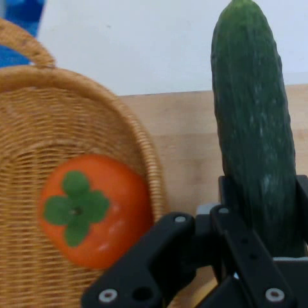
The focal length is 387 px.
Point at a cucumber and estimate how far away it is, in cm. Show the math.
Location: (254, 128)
Opposite edges: (218, 135), (290, 124)
Apparent size = sqrt((290 - 218)^2 + (135 - 124)^2) = 73 px
Real size ≈ 3.4 cm
Distance = focal length * real size / apparent size = 387 * 3.4 / 73 = 18.0 cm
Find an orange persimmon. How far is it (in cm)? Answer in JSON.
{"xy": [93, 208], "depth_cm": 27.8}
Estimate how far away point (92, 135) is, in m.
0.363
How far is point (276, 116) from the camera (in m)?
0.177
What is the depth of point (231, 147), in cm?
18.1
